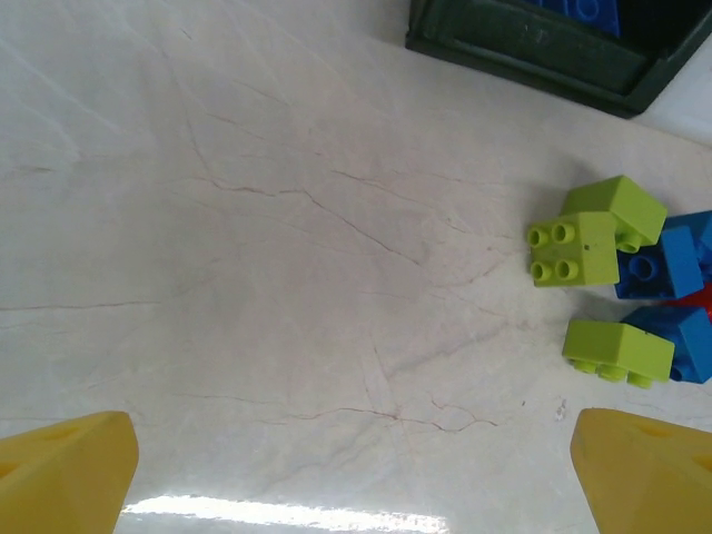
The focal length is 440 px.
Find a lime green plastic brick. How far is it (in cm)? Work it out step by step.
Position in the image: (616, 350)
Edge pixels: (612, 381), (623, 324)
Span in the image = √((623 - 612)² + (381 - 324)²) = 58 px
Actual span ≈ 2.6 cm
Depth = focal length × actual span / span in the image = 440 × 2.6 / 58 = 19.7 cm
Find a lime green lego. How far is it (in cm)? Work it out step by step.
Position in the image: (572, 247)
Edge pixels: (570, 214), (575, 284)
Span in the image = √((575 - 570)² + (284 - 214)²) = 70 px
Actual span ≈ 3.0 cm
Depth = focal length × actual span / span in the image = 440 × 3.0 / 70 = 18.9 cm
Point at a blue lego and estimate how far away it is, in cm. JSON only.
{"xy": [685, 327], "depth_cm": 20.1}
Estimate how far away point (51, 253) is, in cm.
15.1
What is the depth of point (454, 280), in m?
0.200
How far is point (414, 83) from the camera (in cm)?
20.0
